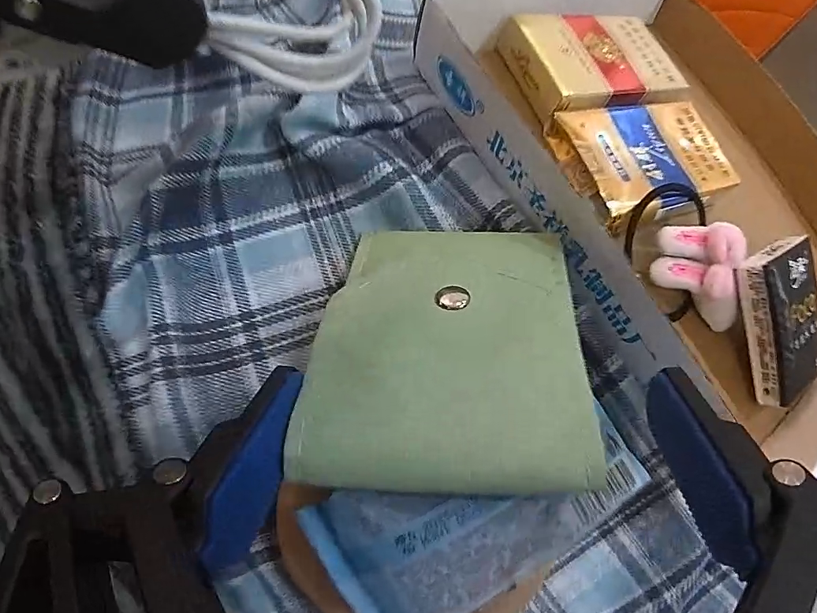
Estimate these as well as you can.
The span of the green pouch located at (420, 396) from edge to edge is 0.068 m.
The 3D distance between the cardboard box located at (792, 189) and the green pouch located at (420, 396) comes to 0.254 m.
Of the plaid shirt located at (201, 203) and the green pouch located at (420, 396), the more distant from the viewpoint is the plaid shirt.
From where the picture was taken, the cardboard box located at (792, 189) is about 0.245 m away.
